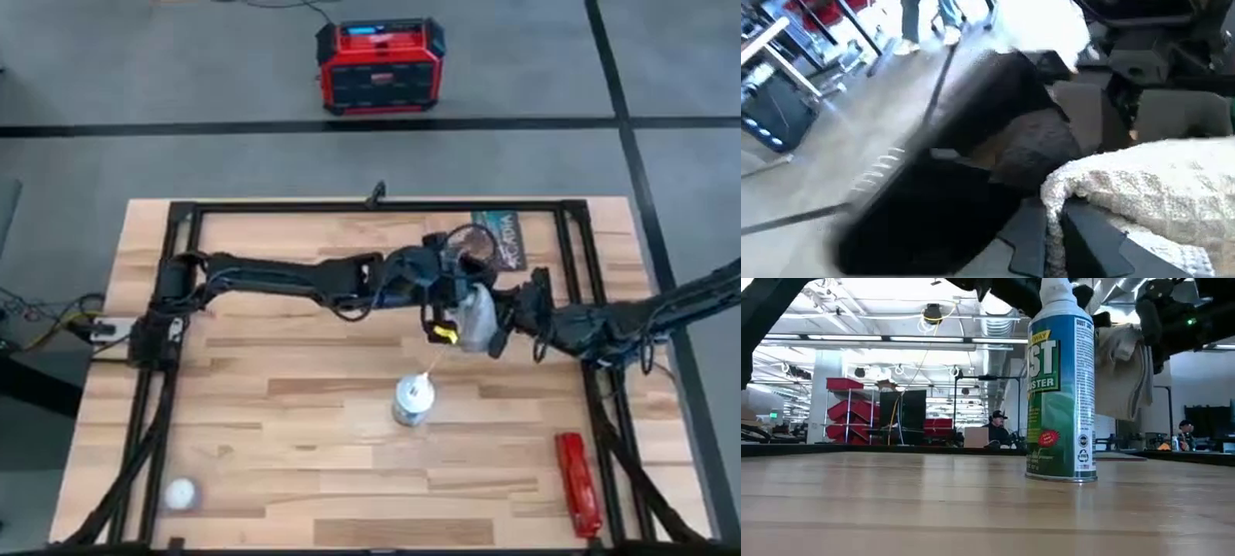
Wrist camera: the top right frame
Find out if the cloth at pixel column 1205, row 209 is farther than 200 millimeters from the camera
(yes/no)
no

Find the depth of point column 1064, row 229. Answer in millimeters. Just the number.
83

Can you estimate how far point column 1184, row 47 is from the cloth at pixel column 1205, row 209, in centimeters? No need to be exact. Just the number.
9

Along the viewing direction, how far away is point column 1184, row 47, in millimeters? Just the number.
143

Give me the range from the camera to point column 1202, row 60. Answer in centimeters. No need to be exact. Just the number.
14

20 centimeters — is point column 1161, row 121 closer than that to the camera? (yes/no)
yes

